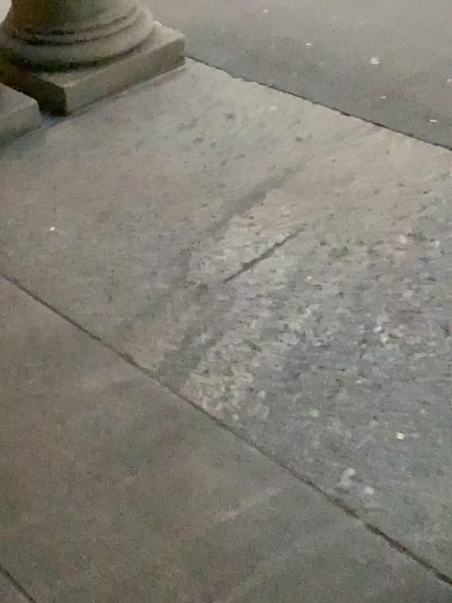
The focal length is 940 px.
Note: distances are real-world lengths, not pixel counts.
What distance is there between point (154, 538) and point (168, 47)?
2119 mm

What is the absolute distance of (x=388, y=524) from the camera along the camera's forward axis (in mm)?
1758

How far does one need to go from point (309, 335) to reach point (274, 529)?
56 cm

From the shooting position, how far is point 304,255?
2.45 metres

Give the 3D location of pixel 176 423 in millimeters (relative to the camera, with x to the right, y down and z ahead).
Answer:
(-103, 252, 1989)

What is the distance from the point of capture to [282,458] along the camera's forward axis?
1898mm

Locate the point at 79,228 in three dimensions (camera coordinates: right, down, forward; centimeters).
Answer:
(-41, -20, 259)

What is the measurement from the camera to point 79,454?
6.33 ft

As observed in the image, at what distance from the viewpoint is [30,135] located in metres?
3.05

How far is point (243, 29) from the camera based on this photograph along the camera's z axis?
3.70 meters

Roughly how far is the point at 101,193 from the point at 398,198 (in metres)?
0.86

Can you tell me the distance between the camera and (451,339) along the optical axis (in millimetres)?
2156

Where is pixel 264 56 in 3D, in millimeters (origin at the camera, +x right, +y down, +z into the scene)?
(148, -922, 3482)

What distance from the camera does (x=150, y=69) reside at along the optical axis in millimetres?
3353

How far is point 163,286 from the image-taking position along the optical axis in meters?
2.36
